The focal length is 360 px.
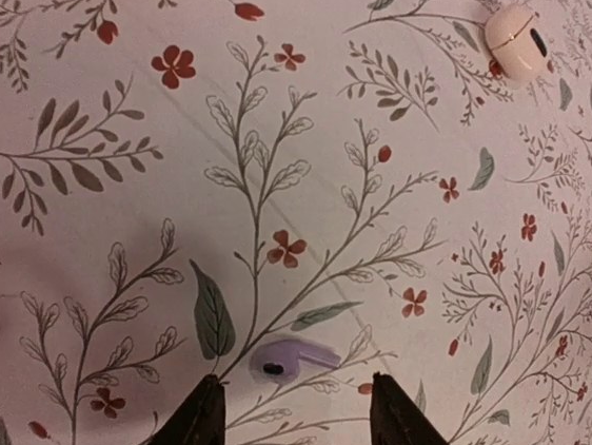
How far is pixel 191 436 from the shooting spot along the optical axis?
6.5 cm

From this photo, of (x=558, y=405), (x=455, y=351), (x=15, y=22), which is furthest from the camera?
(x=558, y=405)

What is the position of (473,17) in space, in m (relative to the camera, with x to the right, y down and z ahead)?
(0.107, -0.122, 0.173)

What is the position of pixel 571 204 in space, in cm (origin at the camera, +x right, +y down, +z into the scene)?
(18.9, -1.1, 19.7)

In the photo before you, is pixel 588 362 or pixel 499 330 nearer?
pixel 499 330

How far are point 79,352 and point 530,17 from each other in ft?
0.915

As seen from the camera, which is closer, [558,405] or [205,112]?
[205,112]

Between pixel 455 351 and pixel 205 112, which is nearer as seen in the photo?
pixel 205 112

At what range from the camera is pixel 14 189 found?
9.8cm

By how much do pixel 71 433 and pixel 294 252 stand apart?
0.363 feet

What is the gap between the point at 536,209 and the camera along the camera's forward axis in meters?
0.181

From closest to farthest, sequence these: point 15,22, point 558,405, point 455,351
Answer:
point 15,22, point 455,351, point 558,405

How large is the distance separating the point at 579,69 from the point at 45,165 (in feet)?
1.200

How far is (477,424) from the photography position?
16.1 cm

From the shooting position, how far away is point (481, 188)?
164 mm

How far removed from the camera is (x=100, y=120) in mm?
109

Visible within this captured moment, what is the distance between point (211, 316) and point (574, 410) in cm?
29.0

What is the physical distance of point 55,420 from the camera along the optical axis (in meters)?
0.098

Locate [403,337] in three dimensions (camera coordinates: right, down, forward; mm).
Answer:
(46, 50, 145)

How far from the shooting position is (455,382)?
0.507 ft

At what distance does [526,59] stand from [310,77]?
130 mm

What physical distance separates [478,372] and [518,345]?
36 mm

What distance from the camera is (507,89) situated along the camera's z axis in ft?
0.583
